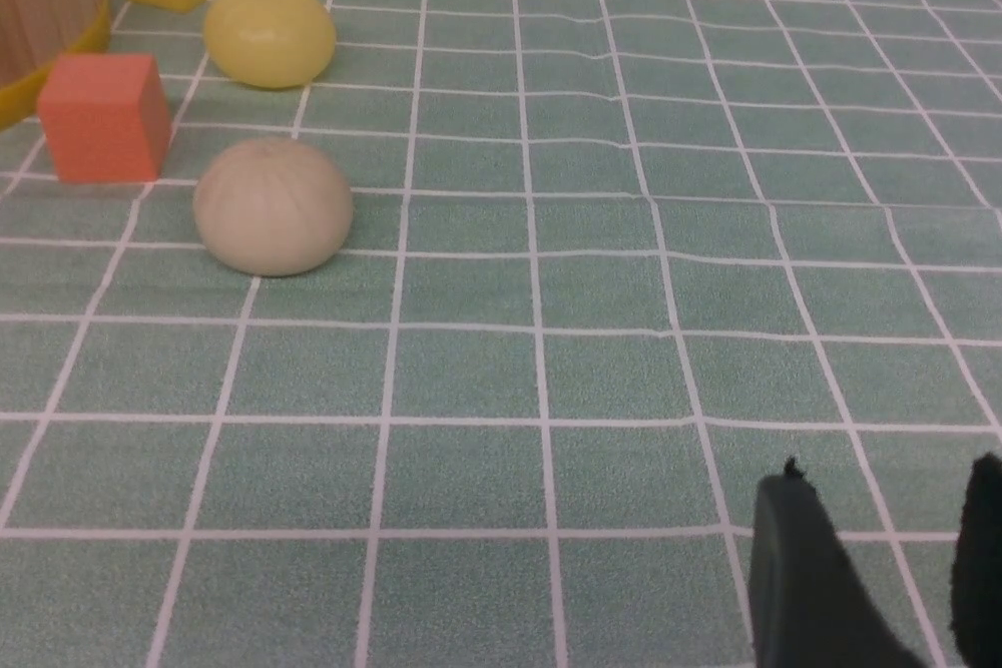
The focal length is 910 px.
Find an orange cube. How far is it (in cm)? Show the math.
Location: (103, 105)
Edges: (104, 53), (104, 182)
Size in pixels = 182 - 53 = 129 px
Actual size ≈ 4.9 cm
Depth = focal length * actual size / size in pixels = 910 * 4.9 / 129 = 34.6 cm
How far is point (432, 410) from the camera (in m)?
0.276
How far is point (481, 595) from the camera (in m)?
0.231
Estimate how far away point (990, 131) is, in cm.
41.8
